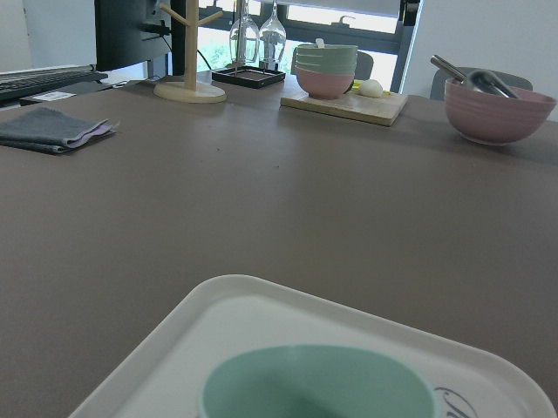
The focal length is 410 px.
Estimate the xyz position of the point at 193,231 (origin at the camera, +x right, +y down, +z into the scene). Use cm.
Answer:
(-7.6, 1.8, 36.1)

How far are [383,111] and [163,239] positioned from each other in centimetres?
62.2

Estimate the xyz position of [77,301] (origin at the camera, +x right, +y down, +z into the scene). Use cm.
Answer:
(-13.2, 5.9, 26.5)

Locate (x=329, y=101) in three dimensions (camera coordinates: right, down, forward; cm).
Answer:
(10.7, -23.6, 87.1)

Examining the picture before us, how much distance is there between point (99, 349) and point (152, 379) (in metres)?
0.041

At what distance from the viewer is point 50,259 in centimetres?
30.1

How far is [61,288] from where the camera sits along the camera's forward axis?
0.898 ft

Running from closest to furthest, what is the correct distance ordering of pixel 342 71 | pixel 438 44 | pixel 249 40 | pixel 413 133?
pixel 413 133, pixel 342 71, pixel 249 40, pixel 438 44

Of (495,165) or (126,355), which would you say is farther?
(495,165)

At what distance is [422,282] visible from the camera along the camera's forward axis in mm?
328

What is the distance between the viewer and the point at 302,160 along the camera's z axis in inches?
21.93

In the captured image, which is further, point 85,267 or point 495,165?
point 495,165

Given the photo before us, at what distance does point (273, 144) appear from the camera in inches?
23.98

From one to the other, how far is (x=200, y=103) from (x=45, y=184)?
42.5 centimetres

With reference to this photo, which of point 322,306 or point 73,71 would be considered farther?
point 73,71

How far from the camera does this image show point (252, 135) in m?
0.638

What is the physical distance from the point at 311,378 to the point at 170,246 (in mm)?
190

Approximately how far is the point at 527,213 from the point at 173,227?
40.7 cm

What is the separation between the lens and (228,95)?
881 mm

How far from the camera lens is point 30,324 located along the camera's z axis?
0.796 ft

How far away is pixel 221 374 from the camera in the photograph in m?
0.181

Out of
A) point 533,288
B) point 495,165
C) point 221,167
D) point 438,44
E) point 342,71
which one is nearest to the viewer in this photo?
point 533,288

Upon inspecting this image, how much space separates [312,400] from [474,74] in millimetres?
763
